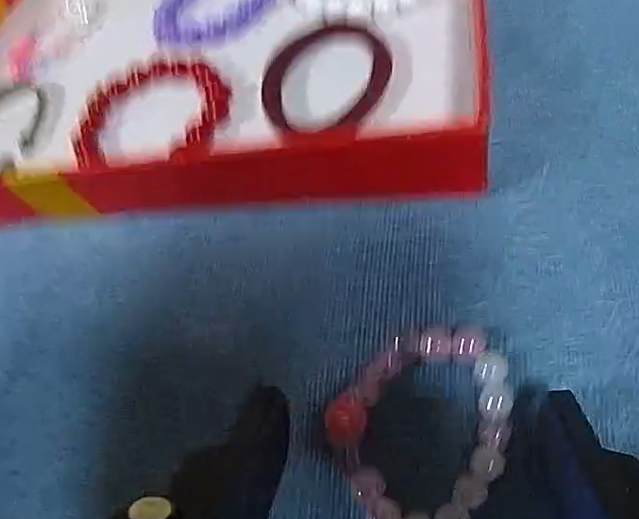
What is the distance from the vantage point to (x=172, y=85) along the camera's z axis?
0.691 ft

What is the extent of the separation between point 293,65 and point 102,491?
0.493 feet

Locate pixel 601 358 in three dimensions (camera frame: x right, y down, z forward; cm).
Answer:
(6.7, 2.4, 12.6)

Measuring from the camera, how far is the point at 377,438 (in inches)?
5.15

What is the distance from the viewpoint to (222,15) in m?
0.224

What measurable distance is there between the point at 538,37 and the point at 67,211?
17.7 centimetres

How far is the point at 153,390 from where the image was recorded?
152 mm

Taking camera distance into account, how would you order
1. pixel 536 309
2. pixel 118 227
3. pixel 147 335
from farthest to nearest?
pixel 118 227, pixel 147 335, pixel 536 309

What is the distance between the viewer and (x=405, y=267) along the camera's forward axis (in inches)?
6.00

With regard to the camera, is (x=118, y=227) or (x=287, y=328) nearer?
(x=287, y=328)

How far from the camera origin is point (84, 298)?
17.4cm

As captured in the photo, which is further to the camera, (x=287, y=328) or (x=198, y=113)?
(x=198, y=113)

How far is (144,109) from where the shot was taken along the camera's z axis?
20.8 centimetres

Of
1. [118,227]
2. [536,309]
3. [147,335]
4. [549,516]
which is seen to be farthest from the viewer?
[118,227]

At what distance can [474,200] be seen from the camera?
158mm

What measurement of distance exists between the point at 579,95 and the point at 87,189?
160 millimetres

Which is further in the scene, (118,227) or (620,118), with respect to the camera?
(118,227)

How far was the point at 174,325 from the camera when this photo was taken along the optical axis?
16.1cm

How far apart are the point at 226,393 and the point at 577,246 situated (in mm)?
100

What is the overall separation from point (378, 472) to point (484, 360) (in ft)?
0.119

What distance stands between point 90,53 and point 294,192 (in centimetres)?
14.8

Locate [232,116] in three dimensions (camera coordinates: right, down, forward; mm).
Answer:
(-30, -48, 193)

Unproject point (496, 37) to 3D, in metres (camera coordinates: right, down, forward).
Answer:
(0.062, -0.081, 0.192)
